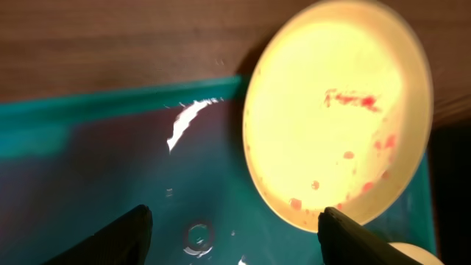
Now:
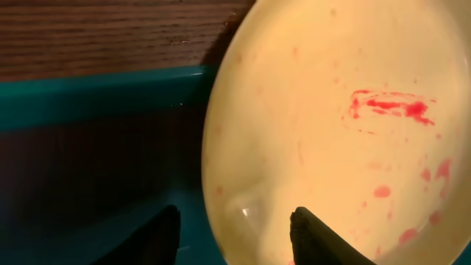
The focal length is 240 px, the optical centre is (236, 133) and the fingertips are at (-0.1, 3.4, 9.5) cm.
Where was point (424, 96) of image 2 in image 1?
[372, 93]
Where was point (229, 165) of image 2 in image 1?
[253, 133]
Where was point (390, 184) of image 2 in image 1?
[353, 150]
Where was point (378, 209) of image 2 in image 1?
[346, 167]
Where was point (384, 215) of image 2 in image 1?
[350, 171]
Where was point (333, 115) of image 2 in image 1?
[314, 106]
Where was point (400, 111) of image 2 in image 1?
[357, 103]
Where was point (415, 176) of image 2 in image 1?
[370, 146]
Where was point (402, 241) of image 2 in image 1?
[363, 190]
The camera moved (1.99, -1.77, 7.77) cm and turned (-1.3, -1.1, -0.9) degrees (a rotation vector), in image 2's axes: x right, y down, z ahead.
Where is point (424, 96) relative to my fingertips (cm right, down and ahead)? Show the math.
Match in image 1: (372, 93)
Lens distortion: small
Without the rotation = (372, 93) rotated by (1.3, 1.1, 0.9) degrees = (379, 89)
Disparity in x = 379 - 424 = -45 px
Pixels from centre = 379 - 236 = 143 px
Depth = (focal length * move right - pixels from centre * move ahead) / disparity = (240 * 1.99 - 143 * 7.77) / (-45) = (477.6 - 1111.11) / (-45) = -633.51 / (-45) = 14.1 cm
Right of the camera = (x - centre x) * depth / focal length = (424 - 236) * 14.1 / 240 = 11.0 cm
Down from the camera = (y - centre y) * depth / focal length = (96 - 133) * 14.1 / 240 = -2.2 cm
From the fingertips = (right, down, depth) - fingertips = (11.0, -2.2, 14.1) - (-0.1, 3.4, 9.5) = (11.1, -5.6, 4.6) cm
Would the fingertips close on that exact spot? no
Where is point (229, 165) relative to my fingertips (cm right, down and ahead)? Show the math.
Match in image 1: (253, 133)
Lens distortion: small
Without the rotation = (253, 133) rotated by (1.3, 1.1, 0.9) degrees = (258, 128)
Disparity in y = 128 - 165 = -37 px
Pixels from centre = 128 - 133 = -5 px
Depth = (focal length * move down - pixels from centre * move ahead) / disparity = (240 * (-1.77) - (-5) * 7.77) / (-37) = (-424.8 - (-38.85)) / (-37) = -385.95 / (-37) = 10.4 cm
Right of the camera = (x - centre x) * depth / focal length = (229 - 236) * 10.4 / 240 = -0.3 cm
Down from the camera = (y - centre y) * depth / focal length = (165 - 133) * 10.4 / 240 = 1.4 cm
From the fingertips = (right, down, depth) - fingertips = (-0.3, 1.4, 10.4) - (-0.1, 3.4, 9.5) = (-0.2, -2.0, 0.9) cm
Would the fingertips close on that exact spot? no
